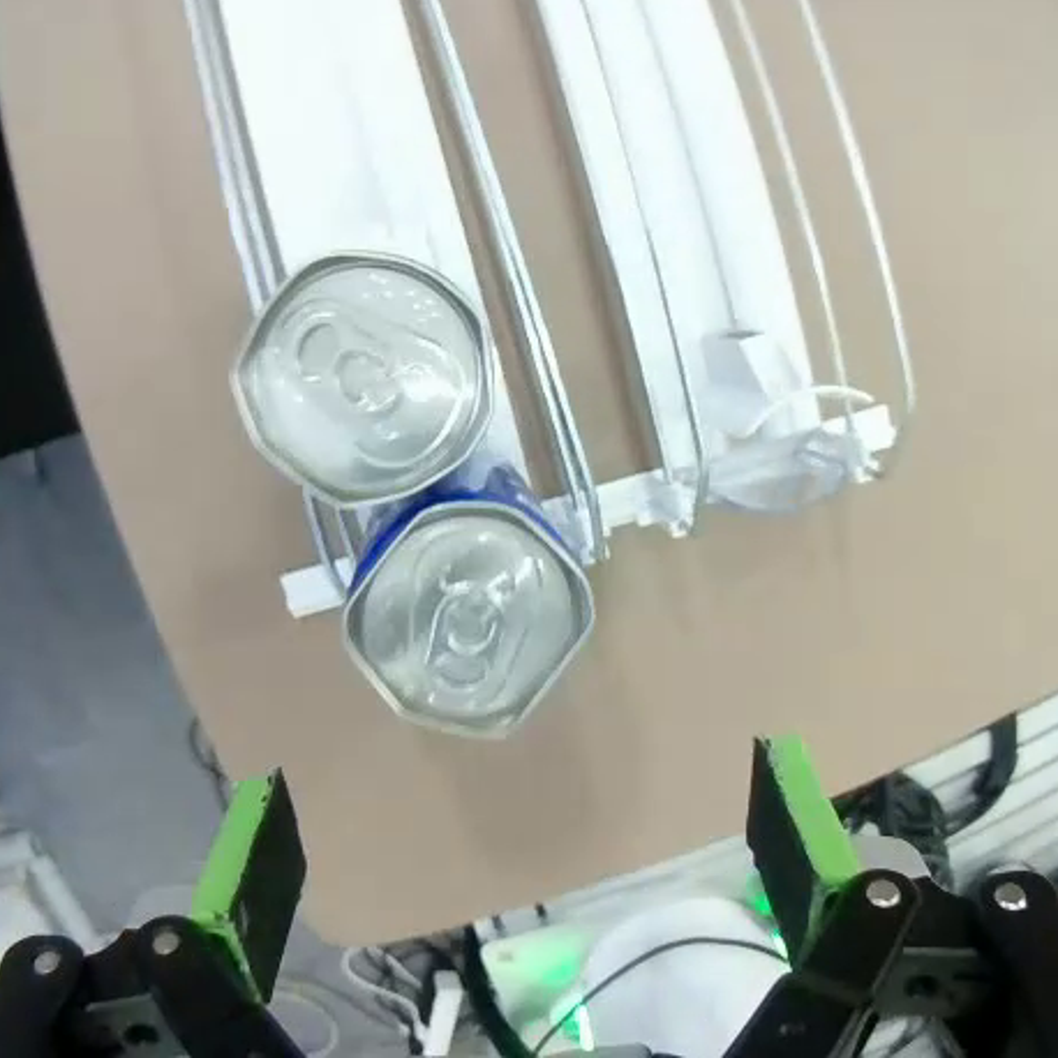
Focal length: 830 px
1. What is the depth value of the silver-topped can near (361,377), in metres? Leave out the unit.
0.162
2. How wide is the silver-topped can near (361,377), so I know how far to open the claw, in metres? Leave out the unit.
0.051
